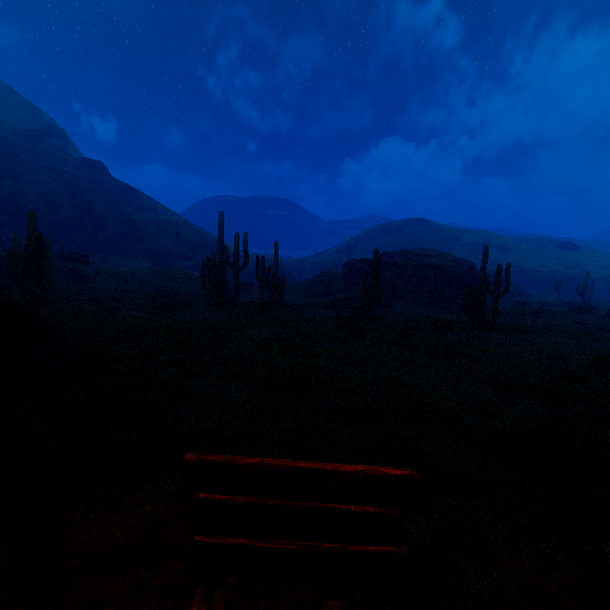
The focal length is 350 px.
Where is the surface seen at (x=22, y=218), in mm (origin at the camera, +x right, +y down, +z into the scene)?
(-31330, -9579, 39103)

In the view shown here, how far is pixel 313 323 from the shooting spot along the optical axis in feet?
45.7

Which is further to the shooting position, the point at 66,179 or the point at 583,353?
the point at 66,179

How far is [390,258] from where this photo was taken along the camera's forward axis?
33.0 metres

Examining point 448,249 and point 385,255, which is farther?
point 448,249

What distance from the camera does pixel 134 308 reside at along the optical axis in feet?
58.4

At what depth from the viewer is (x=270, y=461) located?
1721 mm

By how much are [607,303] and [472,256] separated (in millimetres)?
35554

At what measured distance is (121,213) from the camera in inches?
1932

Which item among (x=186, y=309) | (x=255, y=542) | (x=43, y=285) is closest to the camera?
(x=255, y=542)

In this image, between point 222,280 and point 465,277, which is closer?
point 222,280

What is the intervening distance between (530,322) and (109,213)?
50412mm

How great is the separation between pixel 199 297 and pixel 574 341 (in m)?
22.5

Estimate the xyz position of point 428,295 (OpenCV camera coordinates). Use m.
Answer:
(9.65, -0.75, 26.97)

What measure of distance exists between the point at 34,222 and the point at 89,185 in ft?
138

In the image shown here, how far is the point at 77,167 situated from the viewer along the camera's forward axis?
5482cm

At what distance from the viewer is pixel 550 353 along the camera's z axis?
1099cm

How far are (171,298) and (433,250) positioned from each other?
2447cm

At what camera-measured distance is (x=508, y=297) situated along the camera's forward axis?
130ft

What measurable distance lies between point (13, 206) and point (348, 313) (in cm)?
4251

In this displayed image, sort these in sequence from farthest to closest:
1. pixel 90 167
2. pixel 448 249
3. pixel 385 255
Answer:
1. pixel 448 249
2. pixel 90 167
3. pixel 385 255

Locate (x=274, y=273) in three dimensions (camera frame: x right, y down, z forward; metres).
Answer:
(-1.72, -1.78, 19.85)

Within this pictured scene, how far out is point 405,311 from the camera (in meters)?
22.3
